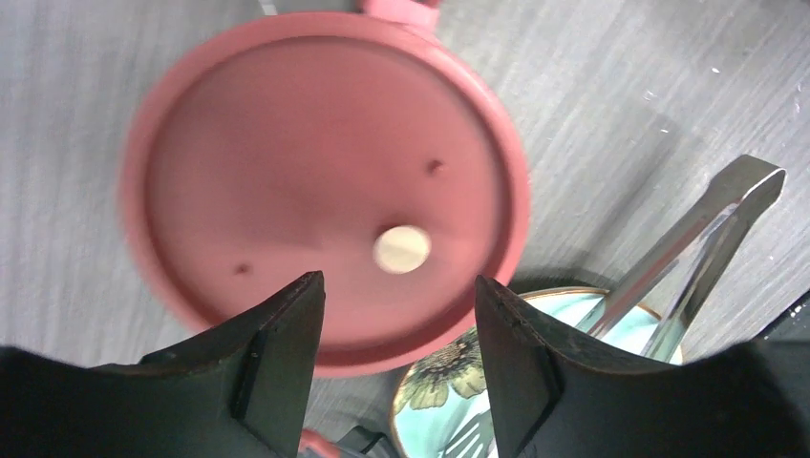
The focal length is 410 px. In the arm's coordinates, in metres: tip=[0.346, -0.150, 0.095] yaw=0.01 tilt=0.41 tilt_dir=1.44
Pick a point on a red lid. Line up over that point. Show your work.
Red lid: pixel (322, 134)
Where the gripper would land: (396, 258)
Gap right in the picture ≈ -0.025 m
Gap up in the picture ≈ 0.049 m
Picture right, in the arm's axes = (cos(yaw), sin(yaw)) = (cos(0.01), sin(0.01)) = (1.000, 0.010)
Picture up, in the arm's axes = (-sin(yaw), cos(yaw)) = (-0.010, 1.000)
Move = gap right × picture right + gap up × picture up = -0.025 × (1.000, 0.010) + 0.049 × (-0.010, 1.000) = (-0.025, 0.049) m
New position = tip + move = (0.346, -0.150) + (-0.025, 0.049) = (0.321, -0.101) m
Length of the move = √((-0.025)² + 0.049²) = 0.055 m
Already lined up (within 0.02 m)? 0.055 ≥ 0.02, so no
